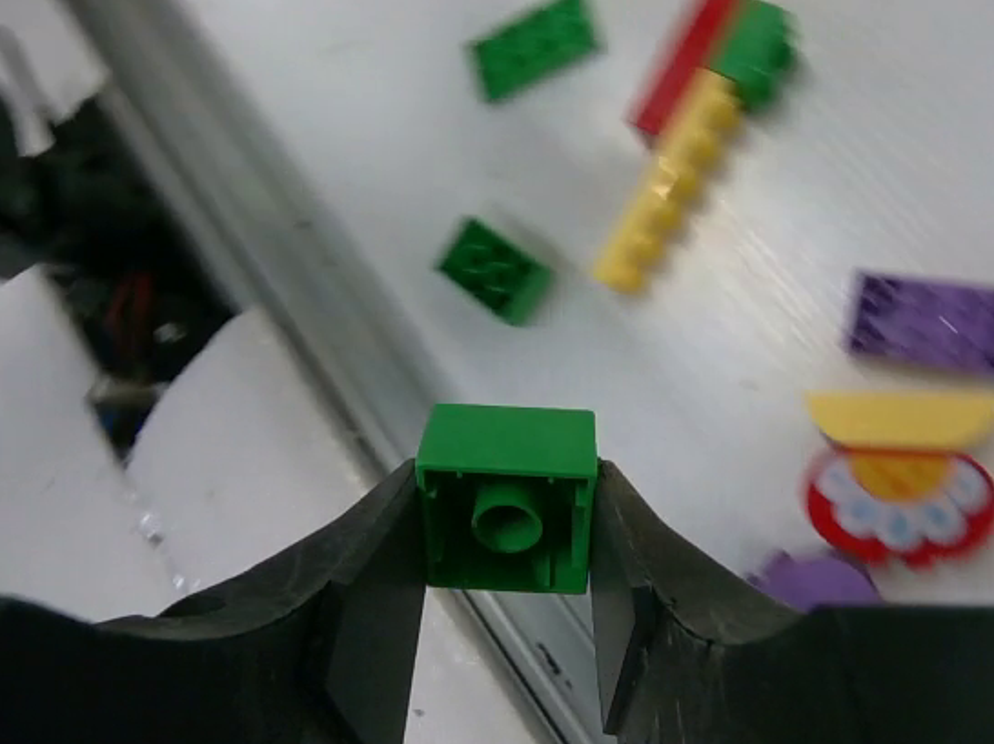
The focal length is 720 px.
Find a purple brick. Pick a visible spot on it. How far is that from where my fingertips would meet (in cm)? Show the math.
Where the fingertips would meet: at (508, 476), depth ~ 14.9 cm
Purple brick: at (980, 330), depth ~ 25.5 cm
Ahead = object depth - fingertip depth = 25.5 - 14.9 = 10.6 cm
Right of the fingertips ~ 16.6 cm
Down from the fingertips ~ -3.9 cm
Distance = sqrt(ahead**2 + right**2 + down**2) = sqrt(10.6**2 + 16.6**2 + (-3.9)**2) = 20.1 cm
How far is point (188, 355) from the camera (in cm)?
42.2
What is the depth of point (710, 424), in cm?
30.9
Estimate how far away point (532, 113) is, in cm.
35.1
